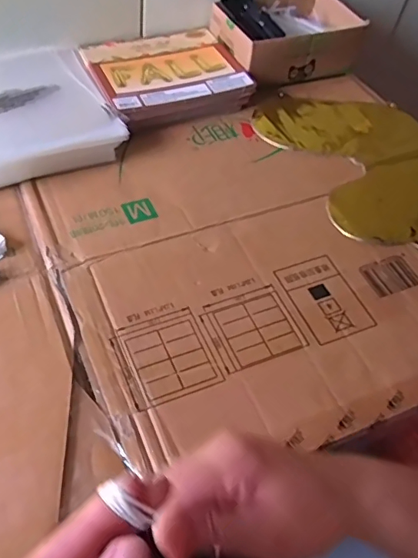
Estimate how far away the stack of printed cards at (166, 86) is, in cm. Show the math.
Opposite edges: (78, 51), (256, 86)
Physical span ≈ 24.5 cm
Span in the image = √((256 − 78)² + (86 − 51)²) = 181 px
Focal length ≈ 510 px
Distance = focal length × physical span / span in the image = 510 × 24.5 / 181 = 69.0 cm
